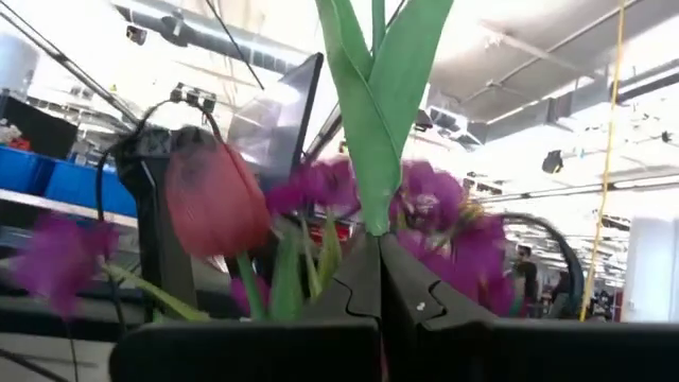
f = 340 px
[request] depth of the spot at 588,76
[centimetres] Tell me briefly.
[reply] From where the picture was taken, the spot at 588,76 is about 301.4 cm away.
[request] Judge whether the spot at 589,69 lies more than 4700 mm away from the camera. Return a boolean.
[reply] False
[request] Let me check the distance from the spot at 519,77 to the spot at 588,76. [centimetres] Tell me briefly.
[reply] From the spot at 519,77 to the spot at 588,76 it is 55.4 cm.
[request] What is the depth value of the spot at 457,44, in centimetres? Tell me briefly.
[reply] Measured from the camera, the spot at 457,44 is 300.9 cm away.
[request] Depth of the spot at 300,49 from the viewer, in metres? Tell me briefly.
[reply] The spot at 300,49 has a depth from the camera of 3.384 m.
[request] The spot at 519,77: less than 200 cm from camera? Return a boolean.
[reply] False
